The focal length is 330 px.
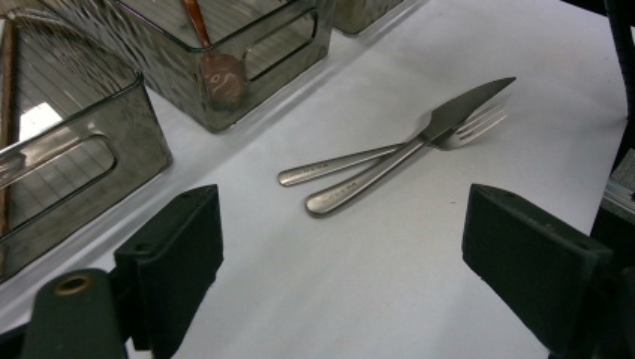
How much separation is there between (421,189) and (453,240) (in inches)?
1.71

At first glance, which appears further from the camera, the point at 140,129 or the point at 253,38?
the point at 253,38

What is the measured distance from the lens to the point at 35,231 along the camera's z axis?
17.7 centimetres

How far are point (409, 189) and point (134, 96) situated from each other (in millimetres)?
191

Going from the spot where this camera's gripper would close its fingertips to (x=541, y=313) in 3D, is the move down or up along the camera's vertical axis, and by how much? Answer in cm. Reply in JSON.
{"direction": "down", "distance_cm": 2.3}

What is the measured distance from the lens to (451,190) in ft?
0.818

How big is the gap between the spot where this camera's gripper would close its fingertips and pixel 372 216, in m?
0.122

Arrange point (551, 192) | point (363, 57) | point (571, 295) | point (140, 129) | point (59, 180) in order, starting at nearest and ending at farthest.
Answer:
point (571, 295), point (140, 129), point (59, 180), point (551, 192), point (363, 57)

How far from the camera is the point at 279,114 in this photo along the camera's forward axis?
10.78 inches

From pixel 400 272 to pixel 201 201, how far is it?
0.523ft

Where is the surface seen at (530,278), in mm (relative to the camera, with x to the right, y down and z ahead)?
(49, 23, 75)

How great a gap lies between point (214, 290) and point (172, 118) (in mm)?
144

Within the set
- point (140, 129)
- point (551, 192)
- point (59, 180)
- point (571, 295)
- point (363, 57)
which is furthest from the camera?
point (363, 57)

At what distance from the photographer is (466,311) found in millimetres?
201

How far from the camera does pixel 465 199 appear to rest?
246 millimetres

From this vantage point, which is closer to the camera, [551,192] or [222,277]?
[222,277]

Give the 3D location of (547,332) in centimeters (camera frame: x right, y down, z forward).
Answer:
(5.1, 3.4, 7.2)

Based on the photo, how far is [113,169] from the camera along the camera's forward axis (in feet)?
0.637

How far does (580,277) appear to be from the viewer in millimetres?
63

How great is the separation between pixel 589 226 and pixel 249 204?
25.5 centimetres

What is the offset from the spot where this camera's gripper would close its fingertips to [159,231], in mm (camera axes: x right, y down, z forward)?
(-45, 4, -41)

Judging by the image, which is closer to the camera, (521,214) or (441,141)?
(521,214)

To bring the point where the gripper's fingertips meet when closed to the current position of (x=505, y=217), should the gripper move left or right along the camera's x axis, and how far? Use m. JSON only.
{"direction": "right", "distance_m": 0.037}

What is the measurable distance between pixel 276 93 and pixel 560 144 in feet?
0.848

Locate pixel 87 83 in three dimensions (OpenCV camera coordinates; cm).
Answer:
(-18.7, -7.9, 26.2)

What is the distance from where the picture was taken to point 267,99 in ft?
0.922

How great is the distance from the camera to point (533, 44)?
14.75 inches
